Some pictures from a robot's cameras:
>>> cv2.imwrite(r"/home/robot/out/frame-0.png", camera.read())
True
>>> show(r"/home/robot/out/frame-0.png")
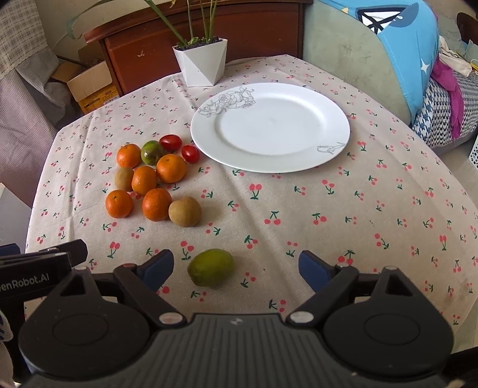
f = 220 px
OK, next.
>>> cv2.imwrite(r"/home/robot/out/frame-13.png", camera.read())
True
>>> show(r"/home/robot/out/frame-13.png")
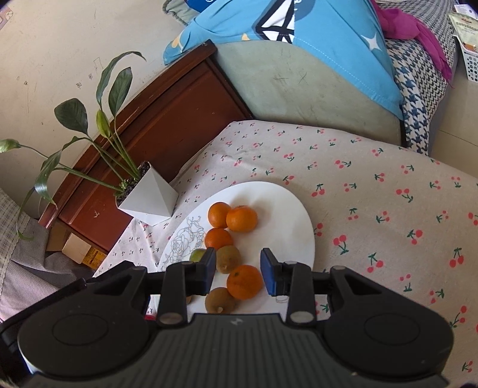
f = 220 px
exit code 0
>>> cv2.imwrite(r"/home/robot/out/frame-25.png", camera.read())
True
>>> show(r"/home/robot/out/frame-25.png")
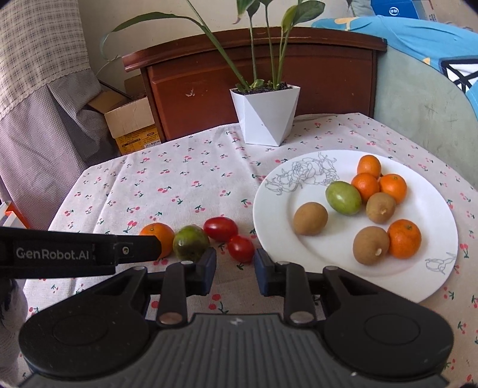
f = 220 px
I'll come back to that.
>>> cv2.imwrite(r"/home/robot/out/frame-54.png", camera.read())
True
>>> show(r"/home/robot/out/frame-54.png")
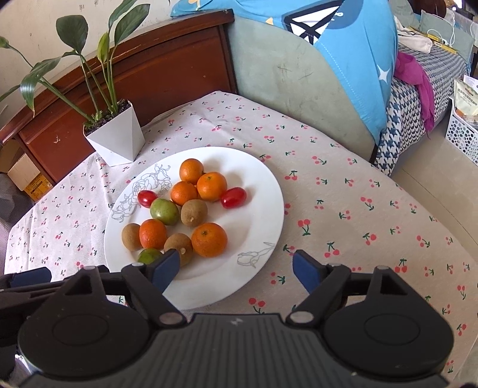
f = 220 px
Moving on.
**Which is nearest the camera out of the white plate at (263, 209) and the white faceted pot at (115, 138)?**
The white plate.

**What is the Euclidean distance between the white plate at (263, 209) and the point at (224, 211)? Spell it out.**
Four centimetres.

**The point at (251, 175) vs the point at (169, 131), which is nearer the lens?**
The point at (251, 175).

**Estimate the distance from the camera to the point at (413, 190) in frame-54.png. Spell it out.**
Fifty-five centimetres.

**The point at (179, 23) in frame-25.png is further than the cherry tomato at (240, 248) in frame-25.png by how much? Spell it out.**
Thirty-eight centimetres.

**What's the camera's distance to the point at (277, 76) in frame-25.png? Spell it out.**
Twenty-eight centimetres.

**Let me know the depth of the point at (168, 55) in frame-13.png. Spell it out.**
Fifty-four centimetres.

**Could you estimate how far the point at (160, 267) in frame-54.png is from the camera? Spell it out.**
Ten centimetres.

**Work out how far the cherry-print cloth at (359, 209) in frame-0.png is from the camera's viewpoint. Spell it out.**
Twenty centimetres.

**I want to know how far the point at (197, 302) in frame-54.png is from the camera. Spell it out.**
Seventeen centimetres.

